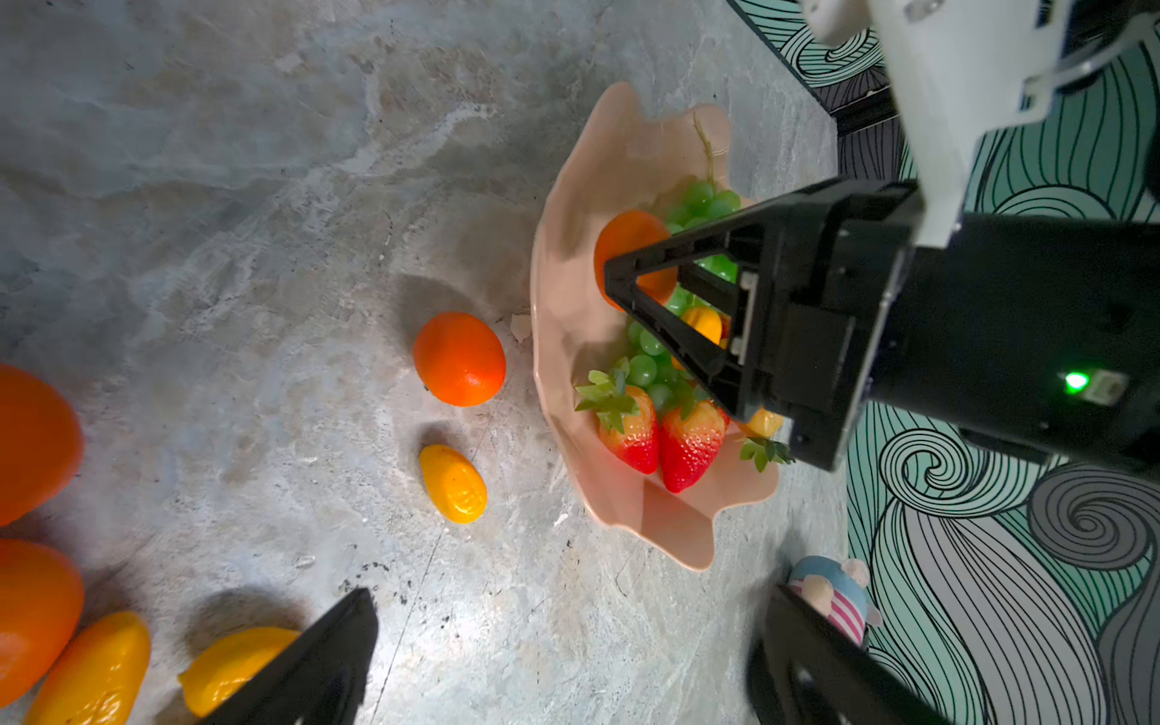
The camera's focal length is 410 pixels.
Image-space vertical direction needed to move the fruit bowl at x=630, y=499 onto the tangerine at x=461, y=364: up or down?
up

is the tangerine more than 10 cm across
Answer yes or no.
No.

